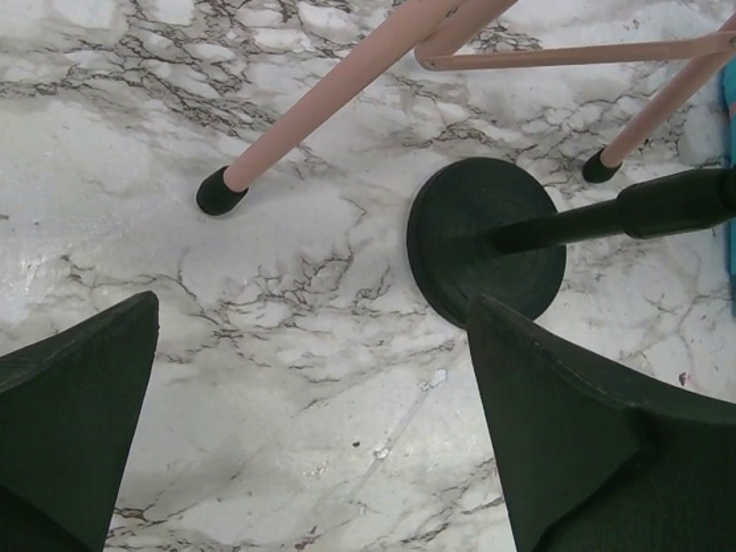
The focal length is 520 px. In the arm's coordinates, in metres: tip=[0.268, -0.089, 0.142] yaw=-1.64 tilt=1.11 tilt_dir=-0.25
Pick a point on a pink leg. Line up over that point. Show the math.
Pink leg: at (344, 95)
Going straight down, the gripper lands at: (235, 324)
Gap right in the image ~ 0.020 m
Gap up in the image ~ 0.082 m
Image right, in the arm's axes = (cos(yaw), sin(yaw)) = (cos(-1.64), sin(-1.64)) = (-0.069, -0.998)
Image up, in the arm's axes = (-sin(yaw), cos(yaw)) = (0.998, -0.069)
Move = gap right * image right + gap up * image up = 0.020 * (-0.069, -0.998) + 0.082 * (0.998, -0.069) = (0.080, -0.026) m
Goal = tip + move = (0.268, -0.089) + (0.080, -0.026) = (0.348, -0.115) m
Distance to move = sqrt(0.080**2 + (-0.026)**2) = 0.084 m
Lined up before moving (within 0.02 m)? 0.084 >= 0.02, so no
